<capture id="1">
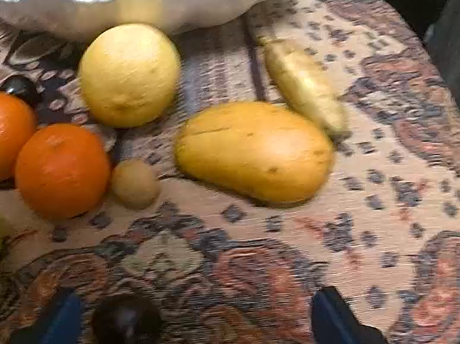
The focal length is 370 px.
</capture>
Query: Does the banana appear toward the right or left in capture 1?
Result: Right
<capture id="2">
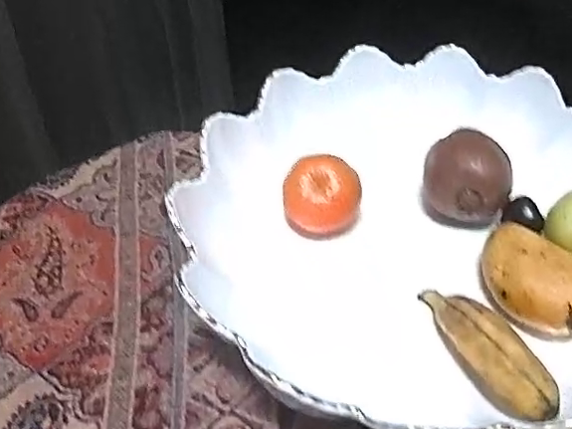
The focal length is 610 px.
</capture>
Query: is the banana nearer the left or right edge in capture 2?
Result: Right
